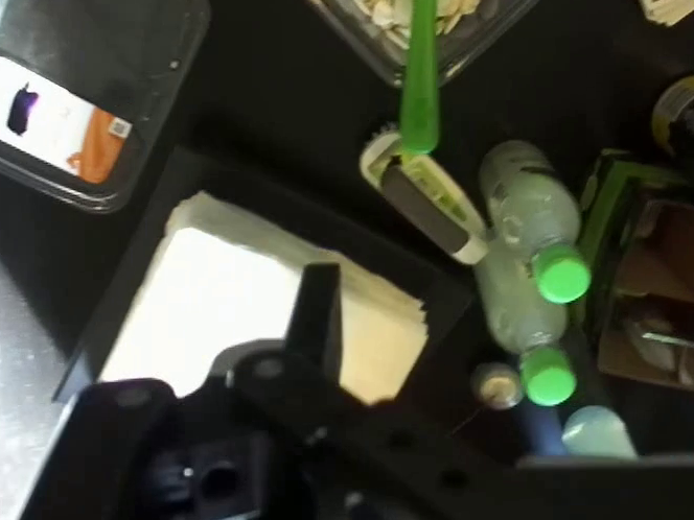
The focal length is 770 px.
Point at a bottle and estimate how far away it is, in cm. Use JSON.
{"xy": [530, 203], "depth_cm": 43.5}
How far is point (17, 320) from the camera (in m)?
0.563
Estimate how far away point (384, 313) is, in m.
0.479
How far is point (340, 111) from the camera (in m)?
0.513
